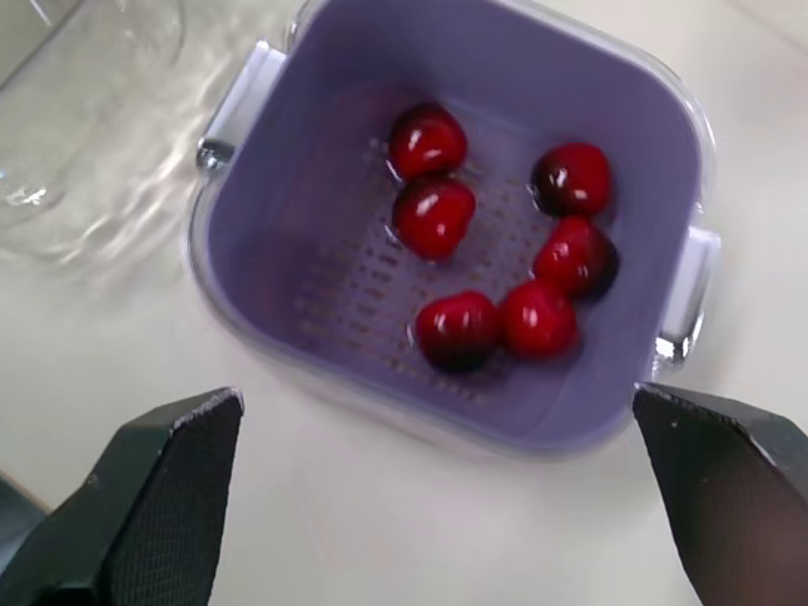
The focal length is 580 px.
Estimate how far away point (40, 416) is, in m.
0.231
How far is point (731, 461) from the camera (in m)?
0.073
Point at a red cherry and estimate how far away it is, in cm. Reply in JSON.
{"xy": [427, 144], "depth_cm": 22.5}
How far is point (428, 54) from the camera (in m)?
0.221
